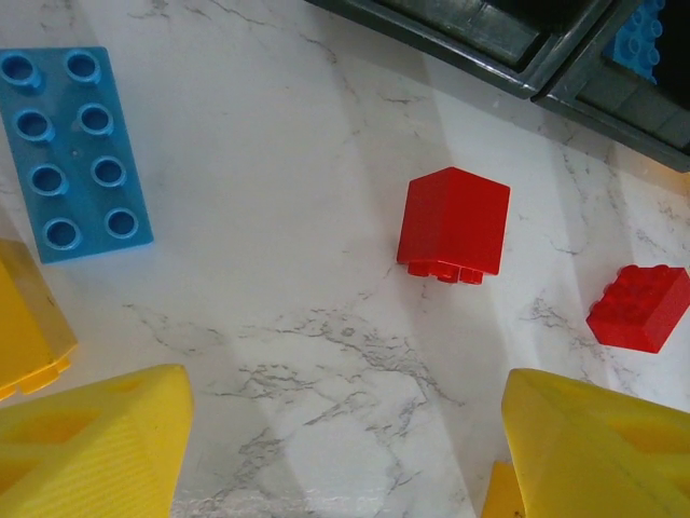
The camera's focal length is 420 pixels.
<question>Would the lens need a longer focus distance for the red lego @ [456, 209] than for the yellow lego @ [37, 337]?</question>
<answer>Yes</answer>
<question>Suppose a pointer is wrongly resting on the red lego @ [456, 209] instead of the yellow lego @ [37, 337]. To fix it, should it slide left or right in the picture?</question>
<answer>Left</answer>
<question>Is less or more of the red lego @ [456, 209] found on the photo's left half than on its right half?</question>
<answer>Less</answer>
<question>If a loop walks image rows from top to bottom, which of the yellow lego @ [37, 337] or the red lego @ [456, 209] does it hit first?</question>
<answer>The red lego</answer>
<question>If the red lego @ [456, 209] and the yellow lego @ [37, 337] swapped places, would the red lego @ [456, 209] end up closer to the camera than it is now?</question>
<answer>Yes</answer>
